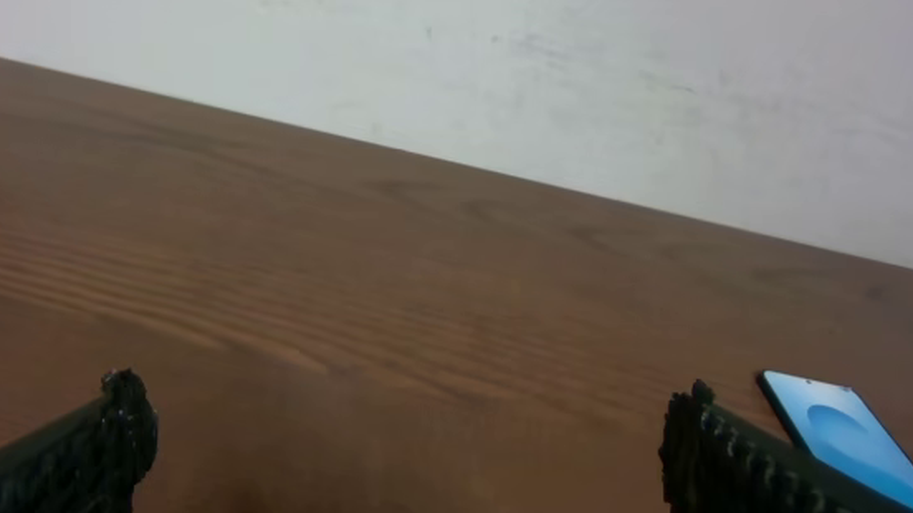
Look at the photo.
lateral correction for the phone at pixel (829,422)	Right.
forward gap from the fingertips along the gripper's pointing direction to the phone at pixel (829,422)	0.200 meters.
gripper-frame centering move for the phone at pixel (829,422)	0.287 meters right / 0.202 meters down.
